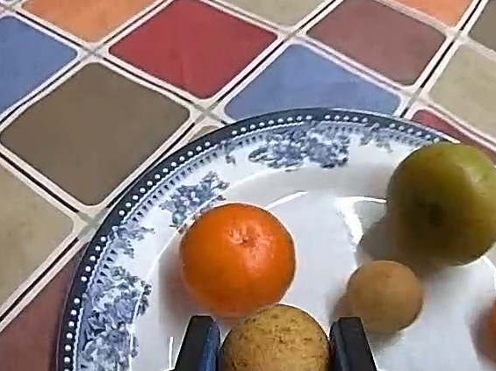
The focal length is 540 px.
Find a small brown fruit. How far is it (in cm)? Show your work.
Pixel: (384, 296)
Edge pixels: (349, 278), (416, 319)
Size in the image = √((416 - 349)² + (319 - 278)²) = 79 px
True size ≈ 2.9 cm
Distance = focal length × true size / size in the image = 540 × 2.9 / 79 = 19.8 cm
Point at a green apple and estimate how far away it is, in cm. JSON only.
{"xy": [448, 202], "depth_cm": 18.9}
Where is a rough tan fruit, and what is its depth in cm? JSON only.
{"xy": [276, 368], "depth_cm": 10.2}
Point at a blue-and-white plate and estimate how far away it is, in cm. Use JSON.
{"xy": [105, 303], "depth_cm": 18.1}
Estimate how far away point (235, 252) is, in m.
0.174
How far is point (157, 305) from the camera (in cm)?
18.8
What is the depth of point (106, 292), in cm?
18.3
